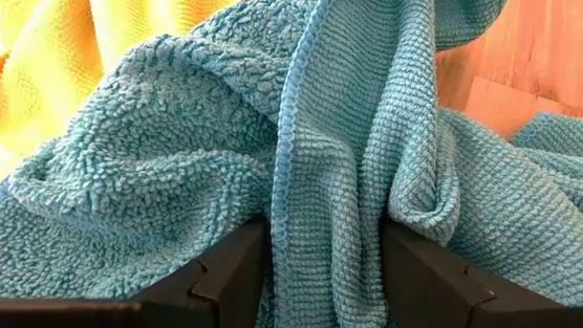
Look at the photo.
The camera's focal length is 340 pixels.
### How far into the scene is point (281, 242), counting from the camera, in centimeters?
Point (281, 242) sits about 9.2 centimeters away.

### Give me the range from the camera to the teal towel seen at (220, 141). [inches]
Somewhere near 4.1 inches.

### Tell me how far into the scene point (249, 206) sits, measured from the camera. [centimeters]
9.8 centimeters.

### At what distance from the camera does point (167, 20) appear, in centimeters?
That's 12.9 centimeters.

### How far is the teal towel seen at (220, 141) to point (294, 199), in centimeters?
Approximately 2.9 centimeters.

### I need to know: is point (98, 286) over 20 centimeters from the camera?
No

